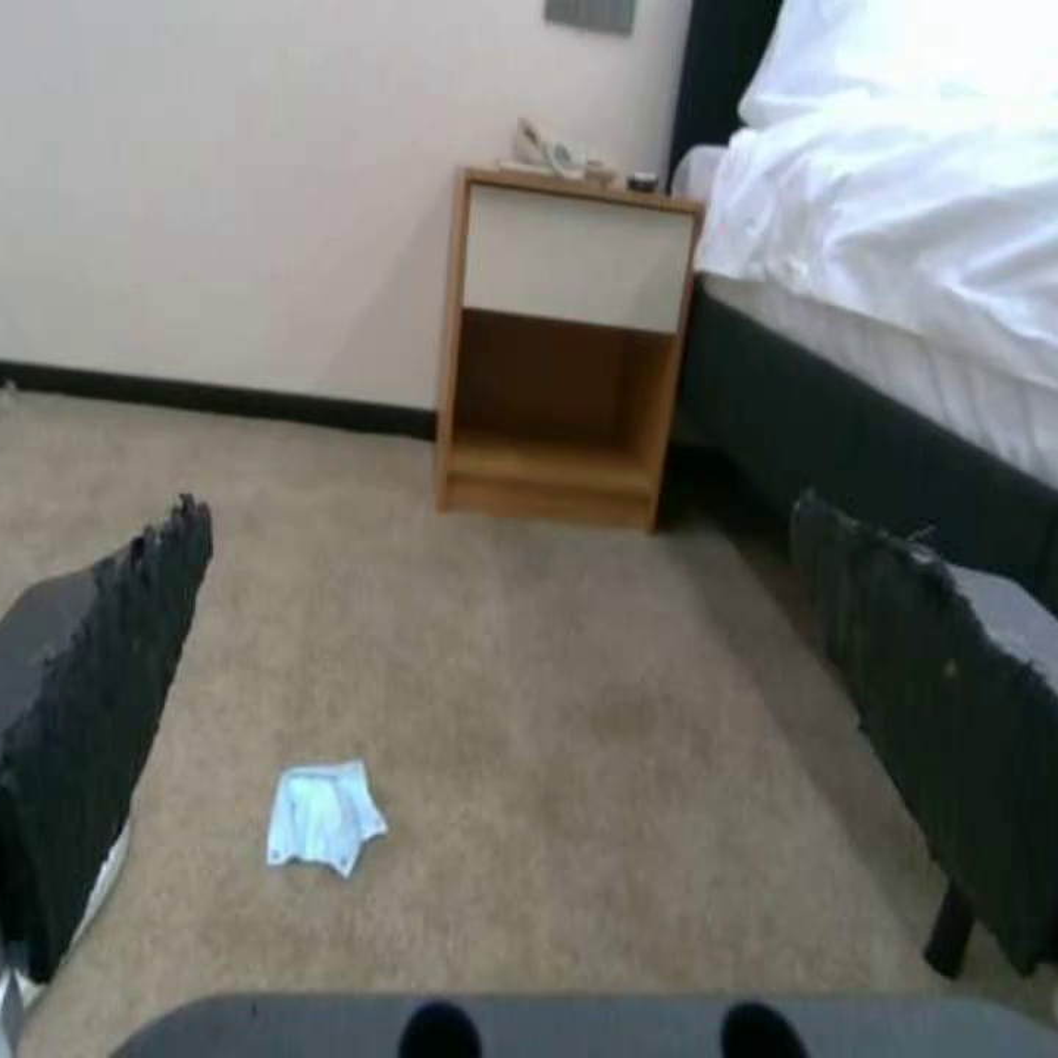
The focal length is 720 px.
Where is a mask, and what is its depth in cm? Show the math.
Location: (326, 819)
Opposite edges: (273, 805), (387, 824)
Span in pixels = √((387 − 273)² + (824 − 805)²) = 116 px
Actual span ≈ 11.2 cm
Depth = focal length × actual span ÷ span in pixels = 720 × 11.2 ÷ 116 = 69.5 cm
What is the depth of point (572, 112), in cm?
140.8
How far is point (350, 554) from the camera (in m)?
1.11
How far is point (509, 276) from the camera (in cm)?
117.0
